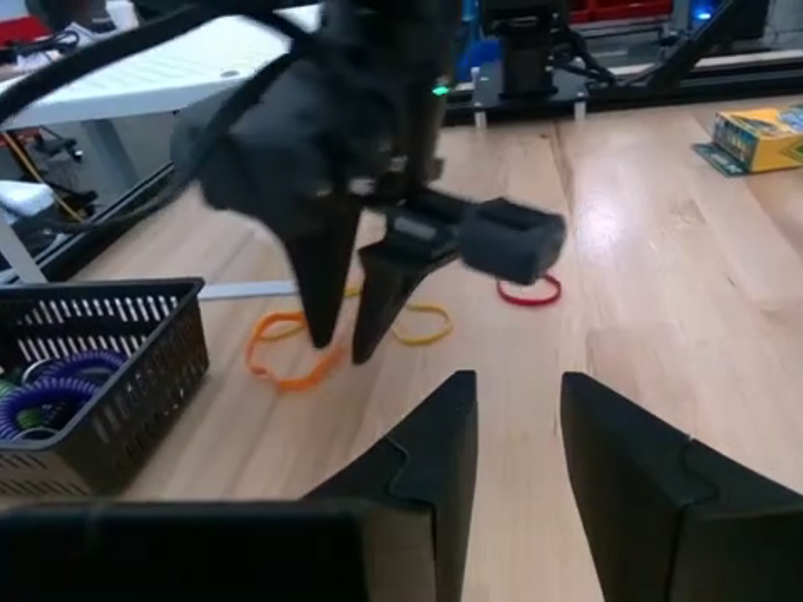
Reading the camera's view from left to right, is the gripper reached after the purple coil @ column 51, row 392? yes
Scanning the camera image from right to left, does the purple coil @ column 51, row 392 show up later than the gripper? yes
